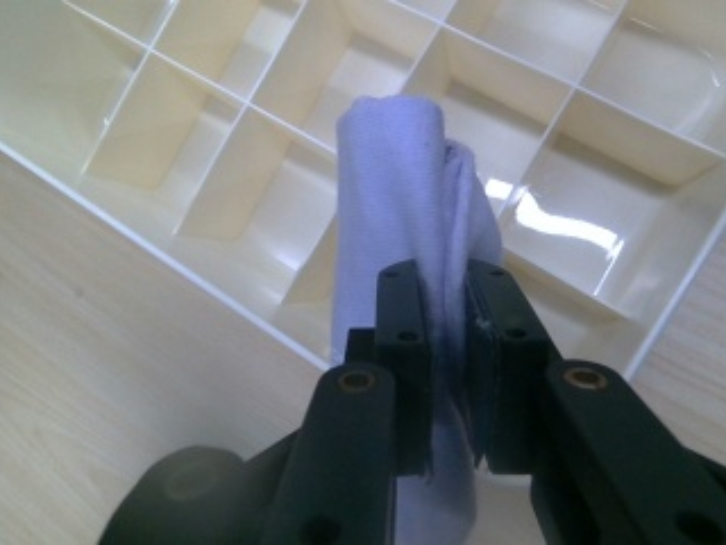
The cloth at pixel (398, 194) is at a depth of four inches.
In camera coordinates, pixel (518, 214) has a depth of nine inches.
As far as I can tell, pixel (461, 57) is eight inches from the camera.
From the viewpoint of this photo, pixel (311, 210) is ten inches away.
The Euclidean distance from pixel (518, 214) to the cloth at pixel (398, 194) measures five inches.
The segment joining pixel (461, 57) and pixel (425, 405) has a length of seven inches.
